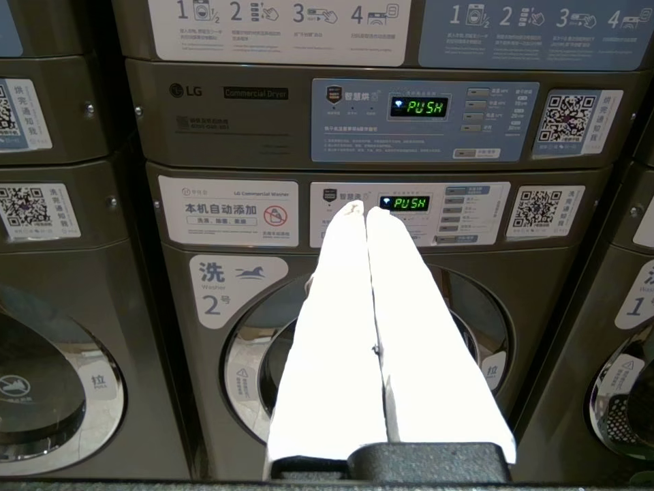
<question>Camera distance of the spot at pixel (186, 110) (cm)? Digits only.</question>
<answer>54.2</answer>
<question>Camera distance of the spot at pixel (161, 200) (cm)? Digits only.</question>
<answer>62.3</answer>
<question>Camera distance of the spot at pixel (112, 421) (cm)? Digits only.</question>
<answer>85.8</answer>
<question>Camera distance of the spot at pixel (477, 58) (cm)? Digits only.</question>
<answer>52.5</answer>
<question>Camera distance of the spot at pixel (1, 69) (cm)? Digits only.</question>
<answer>51.3</answer>
